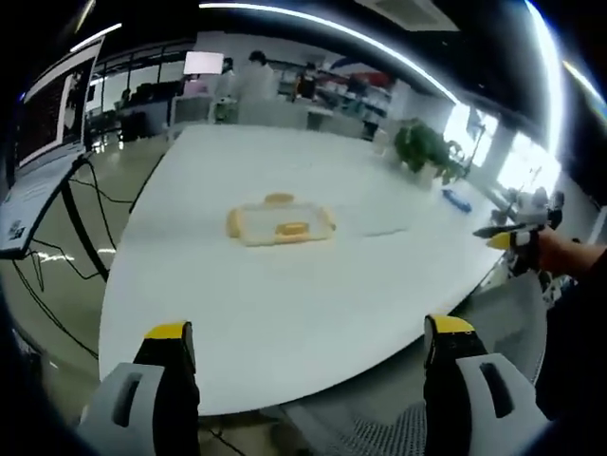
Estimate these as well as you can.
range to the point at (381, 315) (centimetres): 26.9
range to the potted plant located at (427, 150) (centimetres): 72.7
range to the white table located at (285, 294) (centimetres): 26.9
